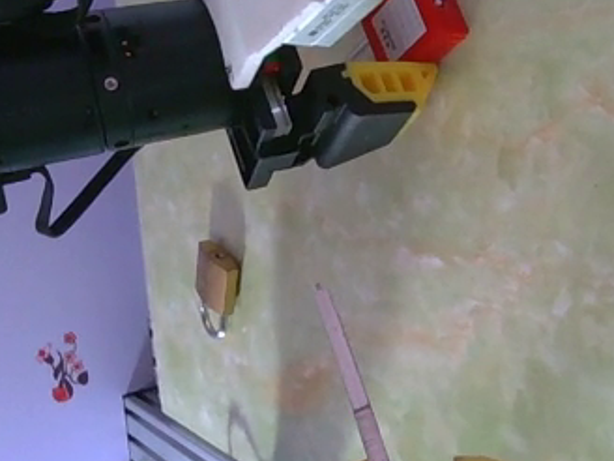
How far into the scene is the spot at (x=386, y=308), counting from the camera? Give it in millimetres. 412
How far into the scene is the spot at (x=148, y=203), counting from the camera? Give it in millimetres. 675
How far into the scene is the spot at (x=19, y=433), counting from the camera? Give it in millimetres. 759
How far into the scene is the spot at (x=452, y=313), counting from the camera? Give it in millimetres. 367
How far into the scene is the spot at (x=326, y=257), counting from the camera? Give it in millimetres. 453
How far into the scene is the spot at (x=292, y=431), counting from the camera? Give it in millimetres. 522
